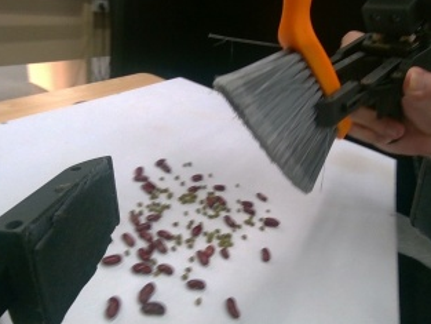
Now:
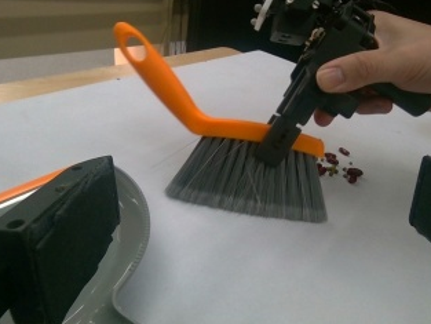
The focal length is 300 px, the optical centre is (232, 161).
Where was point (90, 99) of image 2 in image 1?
out of view
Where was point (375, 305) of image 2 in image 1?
out of view
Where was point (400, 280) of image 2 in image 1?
out of view
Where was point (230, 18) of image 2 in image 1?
[155, 37]
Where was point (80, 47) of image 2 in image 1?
out of view
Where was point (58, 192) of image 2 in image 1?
on the gripper
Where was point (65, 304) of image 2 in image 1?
on the gripper
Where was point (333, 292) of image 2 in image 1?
out of view
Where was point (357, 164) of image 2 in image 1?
[274, 212]
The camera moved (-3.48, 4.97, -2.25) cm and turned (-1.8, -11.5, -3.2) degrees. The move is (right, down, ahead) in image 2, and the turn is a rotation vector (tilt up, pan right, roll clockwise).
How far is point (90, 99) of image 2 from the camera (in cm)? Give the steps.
In image 1: out of view, so can't triangulate
Depth by eye ≈ 39.0 cm
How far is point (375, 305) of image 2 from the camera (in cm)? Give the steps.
In image 1: out of view, so can't triangulate
Depth by eye ≈ 20.8 cm
